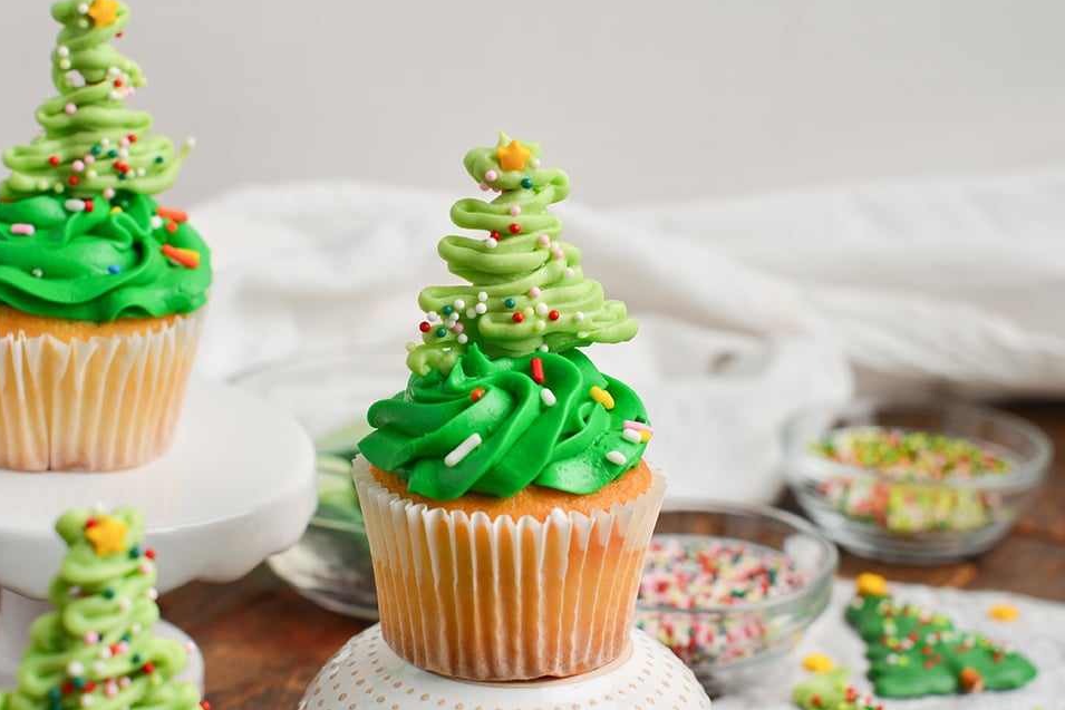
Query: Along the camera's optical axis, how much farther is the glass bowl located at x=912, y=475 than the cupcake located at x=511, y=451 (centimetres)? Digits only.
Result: 28.3
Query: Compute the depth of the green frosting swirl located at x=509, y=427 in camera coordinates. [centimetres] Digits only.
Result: 50.1
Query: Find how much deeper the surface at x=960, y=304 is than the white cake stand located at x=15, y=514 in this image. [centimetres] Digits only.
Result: 32.7
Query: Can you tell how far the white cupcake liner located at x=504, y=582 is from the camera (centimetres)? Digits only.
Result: 51.0
